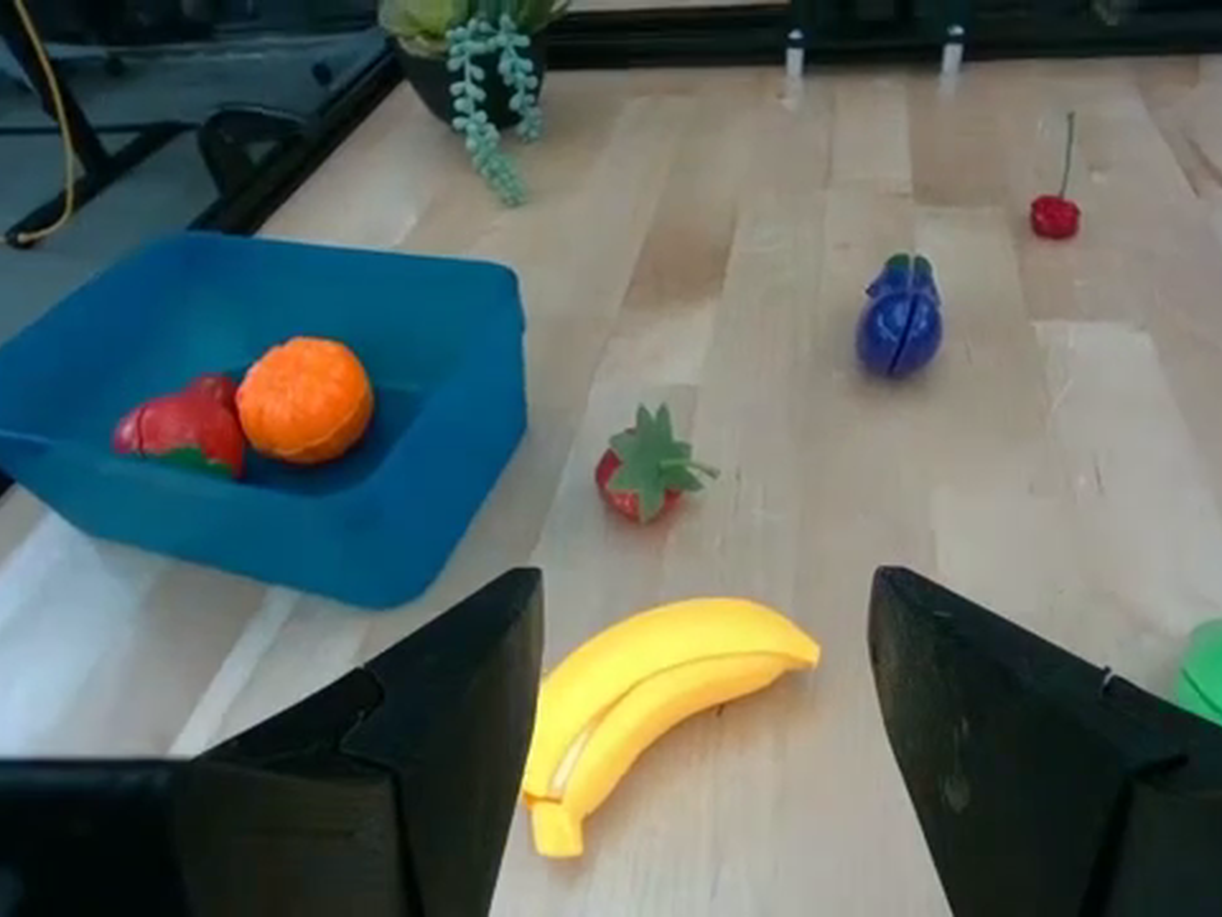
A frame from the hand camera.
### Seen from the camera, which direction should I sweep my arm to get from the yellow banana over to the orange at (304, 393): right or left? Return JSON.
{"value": "left"}

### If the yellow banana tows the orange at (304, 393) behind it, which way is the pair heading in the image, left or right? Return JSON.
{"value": "right"}

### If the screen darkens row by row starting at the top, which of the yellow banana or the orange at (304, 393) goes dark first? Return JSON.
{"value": "the orange"}

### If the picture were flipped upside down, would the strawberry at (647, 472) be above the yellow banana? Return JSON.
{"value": "no"}

